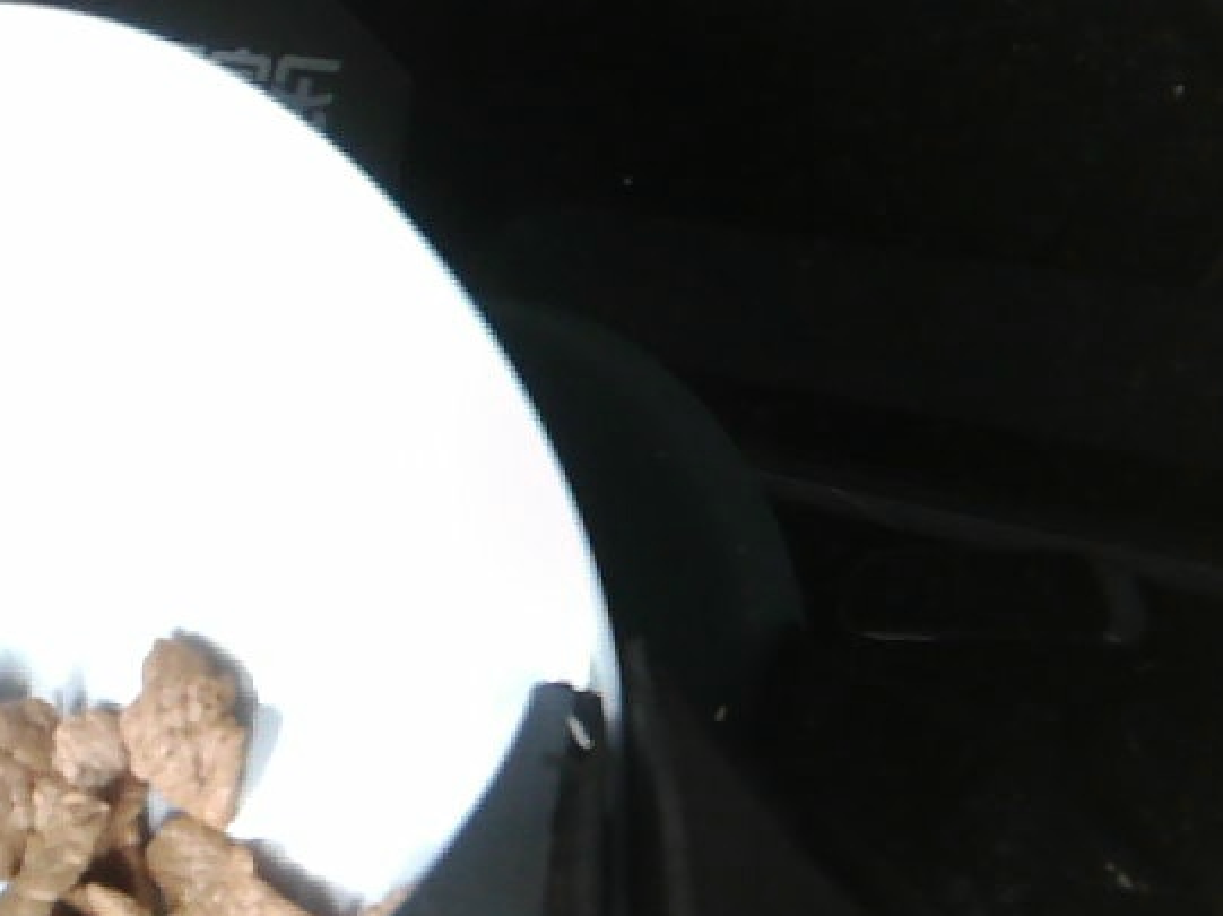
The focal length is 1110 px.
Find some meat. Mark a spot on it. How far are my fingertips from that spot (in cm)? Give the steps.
Where the fingertips would meet: at (618, 765), depth ~ 11.7 cm
Meat: at (181, 733), depth ~ 14.1 cm
Forward = object depth - fingertip depth = 14.1 - 11.7 = 2.4 cm
Right of the fingertips ~ -5.4 cm
Down from the fingertips ~ 0.2 cm
Total distance = sqrt(forward**2 + right**2 + down**2) = sqrt(2.4**2 + (-5.4)**2 + 0.2**2) = 5.9 cm
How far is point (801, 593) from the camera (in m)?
0.16
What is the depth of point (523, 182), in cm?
18.8
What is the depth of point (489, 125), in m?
0.19
